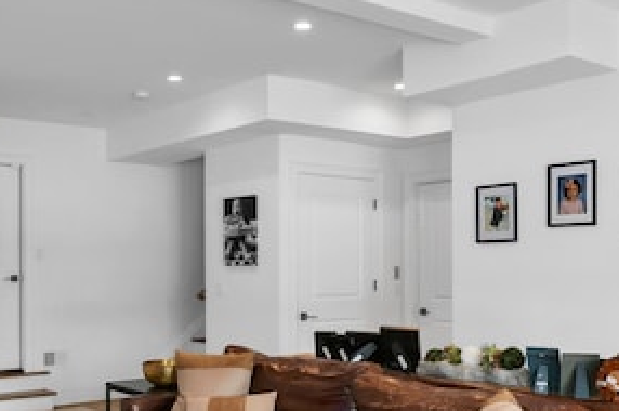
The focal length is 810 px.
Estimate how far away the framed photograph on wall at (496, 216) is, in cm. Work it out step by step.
Edge pixels: (496, 183), (496, 243)
Real span ≈ 36.1 cm
Apparent span = 243 - 183 = 60 px
Depth = focal length · real span / apparent span = 810 · 36.1 / 60 = 487.4 cm
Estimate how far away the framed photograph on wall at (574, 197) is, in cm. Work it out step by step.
Edge pixels: (571, 162), (571, 226)
Real span ≈ 35.9 cm
Apparent span = 226 - 162 = 64 px
Depth = focal length · real span / apparent span = 810 · 35.9 / 64 = 454.4 cm
